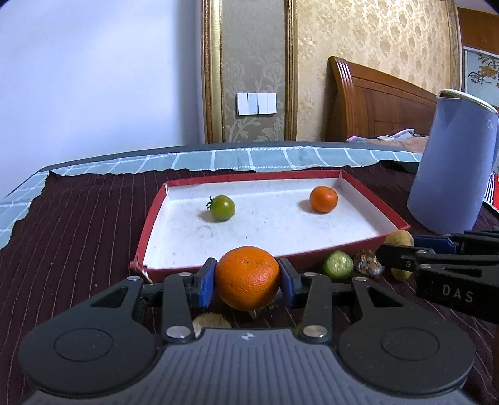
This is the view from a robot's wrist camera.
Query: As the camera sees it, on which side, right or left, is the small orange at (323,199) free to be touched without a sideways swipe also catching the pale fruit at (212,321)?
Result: Right
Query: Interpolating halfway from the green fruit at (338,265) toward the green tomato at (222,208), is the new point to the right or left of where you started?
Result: Left
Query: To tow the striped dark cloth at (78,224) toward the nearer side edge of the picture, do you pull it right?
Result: No
